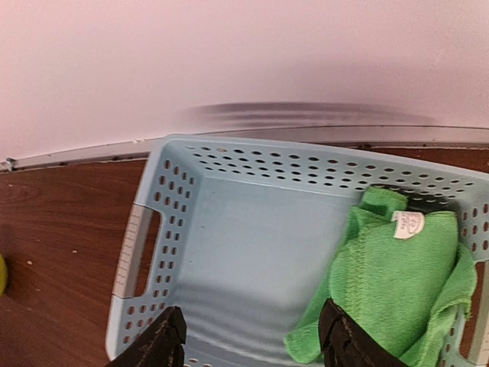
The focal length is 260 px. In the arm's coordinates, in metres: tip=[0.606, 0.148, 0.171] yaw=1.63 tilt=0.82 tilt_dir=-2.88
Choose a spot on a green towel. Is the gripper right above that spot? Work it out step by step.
Green towel: at (403, 288)
Going straight down, the gripper lands at: (286, 297)
Error right in the picture ~ 0.093 m
Error up in the picture ~ -0.001 m
Picture right, in the arm's axes = (cos(yaw), sin(yaw)) = (cos(1.63), sin(1.63)) = (-0.059, 0.998)
Picture up, in the arm's axes = (-sin(yaw), cos(yaw)) = (-0.998, -0.059)
Move = error right * picture right + error up * picture up = 0.093 * (-0.059, 0.998) + (-0.001) * (-0.998, -0.059) = (-0.004, 0.093) m
Goal = tip + move = (0.606, 0.148) + (-0.004, 0.093) = (0.602, 0.241) m
Distance to move = sqrt((-0.004)**2 + 0.093**2) = 0.093 m
Lined up (within 0.02 m)? 0.093 >= 0.02, so no
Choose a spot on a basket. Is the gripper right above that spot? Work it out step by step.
Basket: at (254, 210)
Going straight down, the gripper lands at: (286, 297)
Error right in the picture ~ -0.028 m
Error up in the picture ~ 0.086 m
Picture right, in the arm's axes = (cos(yaw), sin(yaw)) = (cos(1.63), sin(1.63)) = (-0.059, 0.998)
Picture up, in the arm's axes = (-sin(yaw), cos(yaw)) = (-0.998, -0.059)
Move = error right * picture right + error up * picture up = -0.028 * (-0.059, 0.998) + 0.086 * (-0.998, -0.059) = (-0.084, -0.033) m
Goal = tip + move = (0.606, 0.148) + (-0.084, -0.033) = (0.522, 0.115) m
Distance to move = sqrt((-0.084)**2 + (-0.033)**2) = 0.090 m
Lined up (within 0.02 m)? 0.090 >= 0.02, so no
